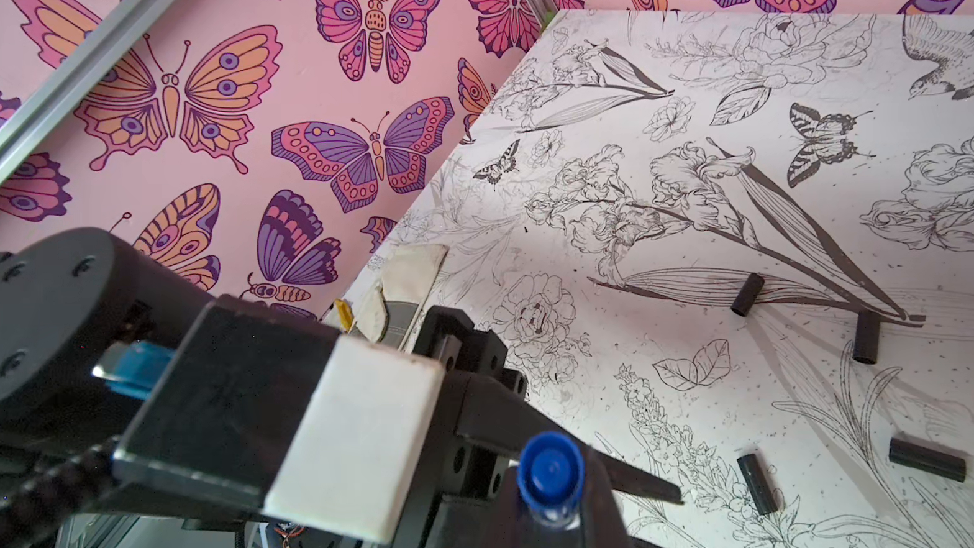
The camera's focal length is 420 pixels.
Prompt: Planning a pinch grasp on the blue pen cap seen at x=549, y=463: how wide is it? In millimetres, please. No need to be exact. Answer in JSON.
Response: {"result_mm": 13}

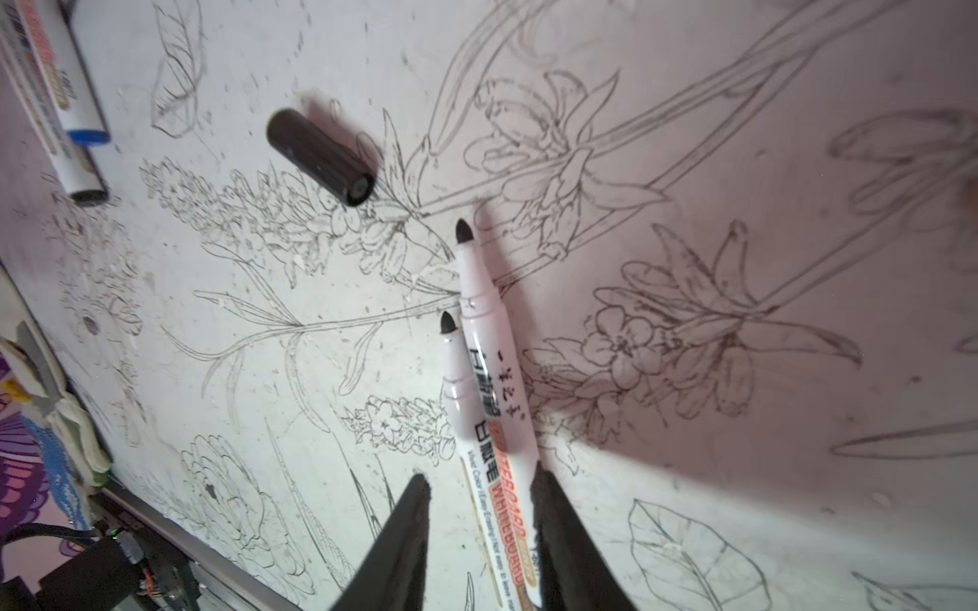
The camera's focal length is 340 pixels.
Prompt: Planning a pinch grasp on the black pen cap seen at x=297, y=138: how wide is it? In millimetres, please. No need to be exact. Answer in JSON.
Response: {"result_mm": 13}

